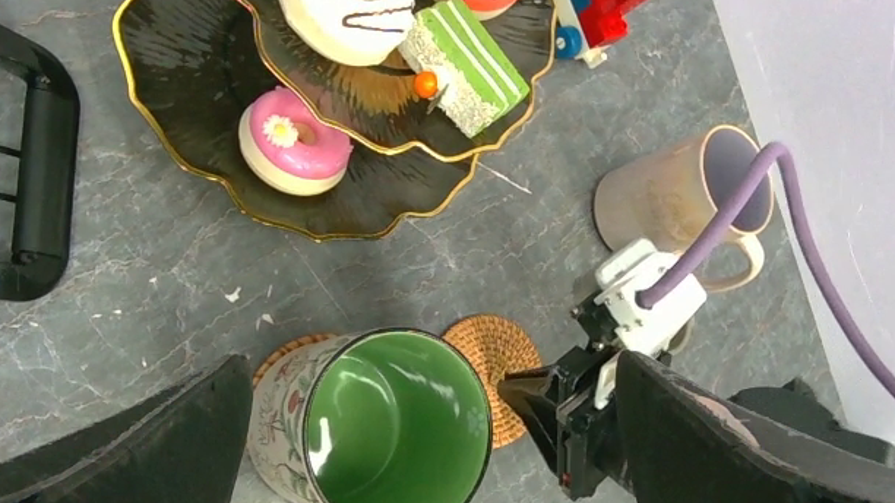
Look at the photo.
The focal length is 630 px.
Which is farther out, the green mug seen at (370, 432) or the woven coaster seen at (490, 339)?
woven coaster
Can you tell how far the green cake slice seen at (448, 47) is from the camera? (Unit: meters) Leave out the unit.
0.316
